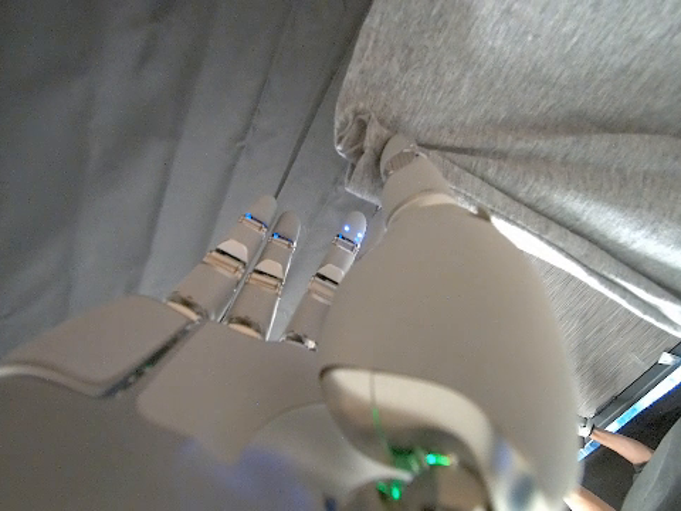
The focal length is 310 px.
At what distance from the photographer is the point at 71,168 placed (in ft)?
1.362

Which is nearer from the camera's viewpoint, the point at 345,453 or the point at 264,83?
the point at 345,453

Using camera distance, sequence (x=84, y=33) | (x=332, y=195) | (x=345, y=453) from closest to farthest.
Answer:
(x=345, y=453) → (x=84, y=33) → (x=332, y=195)

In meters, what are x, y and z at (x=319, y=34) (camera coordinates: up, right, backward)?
(0.302, -0.032, -0.472)

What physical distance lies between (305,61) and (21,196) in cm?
43.7

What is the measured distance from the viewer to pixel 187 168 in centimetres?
47.7

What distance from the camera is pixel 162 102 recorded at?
42.5cm

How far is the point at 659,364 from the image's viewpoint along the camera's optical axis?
150.3 centimetres

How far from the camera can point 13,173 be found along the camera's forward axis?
0.392 meters

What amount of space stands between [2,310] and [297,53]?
0.588 m

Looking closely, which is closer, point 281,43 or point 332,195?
point 281,43

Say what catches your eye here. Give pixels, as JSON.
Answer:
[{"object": "shorts", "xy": [583, 128]}]

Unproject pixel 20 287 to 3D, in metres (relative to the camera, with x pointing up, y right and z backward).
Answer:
(-0.046, -0.498, -0.457)

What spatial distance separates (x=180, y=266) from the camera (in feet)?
1.798

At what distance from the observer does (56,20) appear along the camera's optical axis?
0.346 metres

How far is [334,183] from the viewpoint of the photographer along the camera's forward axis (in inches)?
23.61

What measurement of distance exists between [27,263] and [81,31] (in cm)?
31.7

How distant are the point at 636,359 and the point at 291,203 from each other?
182.9 cm
